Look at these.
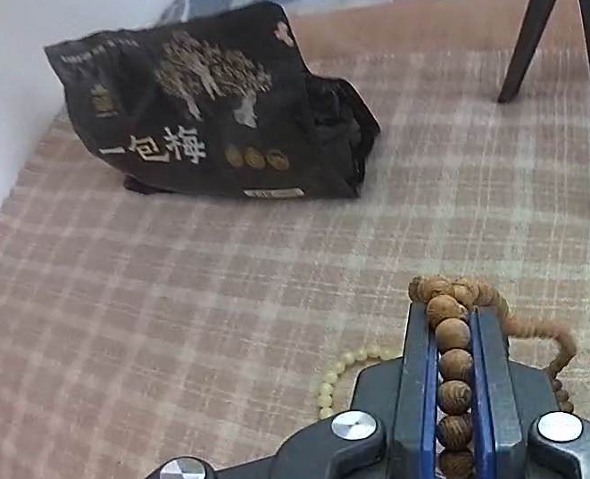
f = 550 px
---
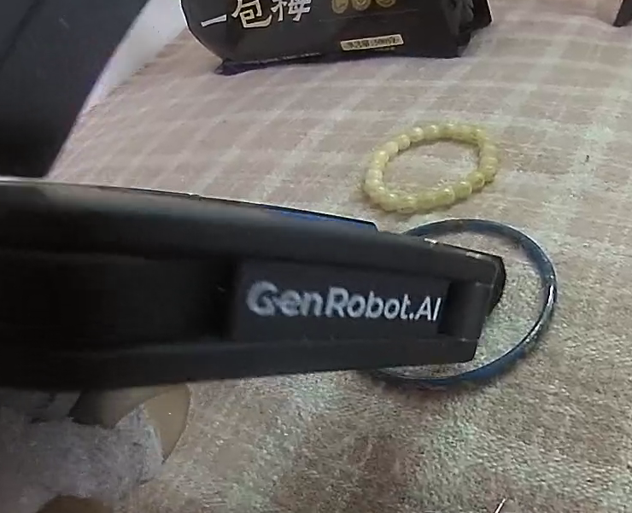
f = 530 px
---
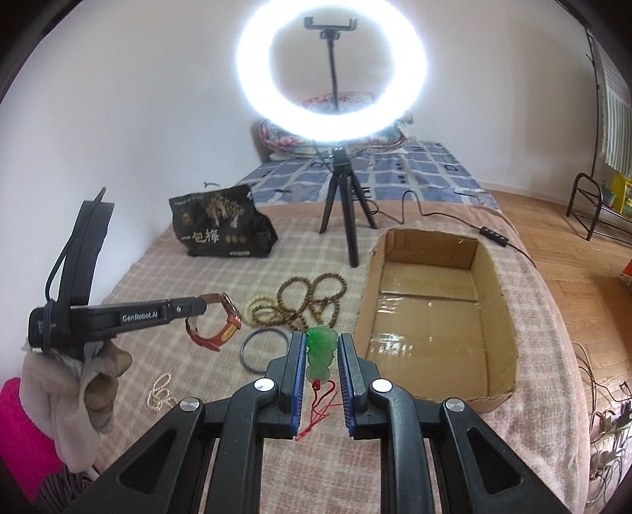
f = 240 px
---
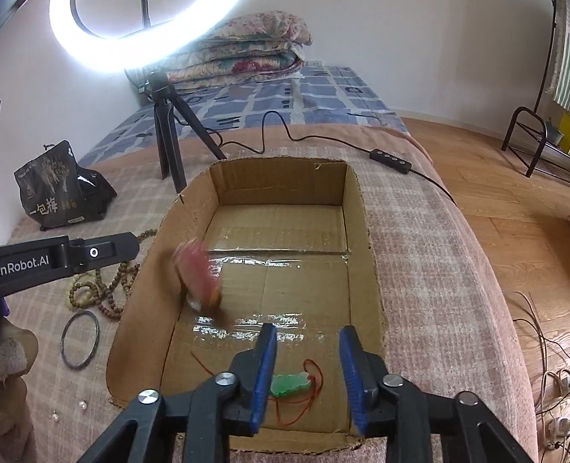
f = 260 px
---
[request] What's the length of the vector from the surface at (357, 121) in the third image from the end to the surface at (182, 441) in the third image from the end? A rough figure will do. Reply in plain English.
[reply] They're about 19 centimeters apart.
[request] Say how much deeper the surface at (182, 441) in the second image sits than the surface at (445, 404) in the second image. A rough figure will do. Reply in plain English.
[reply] The surface at (182, 441) in the second image sits 3 centimeters further back.
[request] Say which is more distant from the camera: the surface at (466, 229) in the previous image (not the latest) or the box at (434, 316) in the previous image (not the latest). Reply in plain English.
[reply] That would be the surface at (466, 229) in the previous image (not the latest).
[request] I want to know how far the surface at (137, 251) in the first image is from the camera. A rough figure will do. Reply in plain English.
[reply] 43 centimeters, roughly.
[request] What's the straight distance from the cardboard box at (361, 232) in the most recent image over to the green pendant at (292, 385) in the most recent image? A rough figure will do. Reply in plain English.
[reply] Estimated: 13 centimeters.
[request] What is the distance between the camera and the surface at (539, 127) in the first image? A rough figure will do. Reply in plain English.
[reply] Depth: 34 centimeters.
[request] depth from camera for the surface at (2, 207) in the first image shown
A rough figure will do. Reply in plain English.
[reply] That's 56 centimeters.
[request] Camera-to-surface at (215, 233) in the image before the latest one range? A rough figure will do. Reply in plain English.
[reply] The camera is 48 centimeters from the surface at (215, 233) in the image before the latest one.
